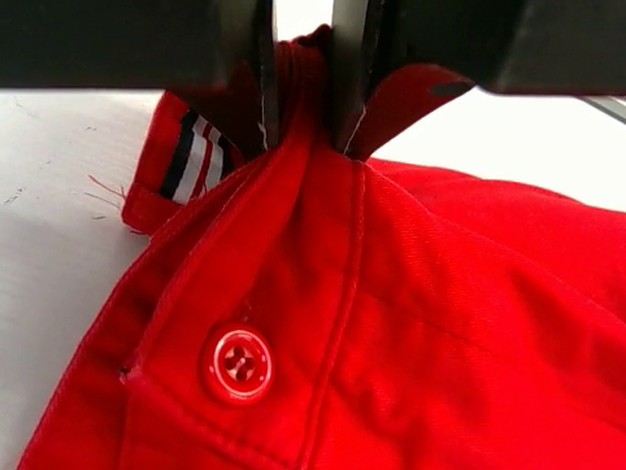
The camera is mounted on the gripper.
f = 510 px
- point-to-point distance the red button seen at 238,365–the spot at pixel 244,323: 0.4 inches
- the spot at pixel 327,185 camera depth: 4.9 inches
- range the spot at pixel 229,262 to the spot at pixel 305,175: 1.1 inches
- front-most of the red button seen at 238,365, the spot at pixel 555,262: The red button seen at 238,365
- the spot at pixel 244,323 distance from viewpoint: 4.6 inches
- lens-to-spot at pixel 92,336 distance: 4.5 inches
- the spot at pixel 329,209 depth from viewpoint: 5.0 inches
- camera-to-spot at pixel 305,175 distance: 4.8 inches
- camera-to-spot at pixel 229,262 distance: 4.5 inches
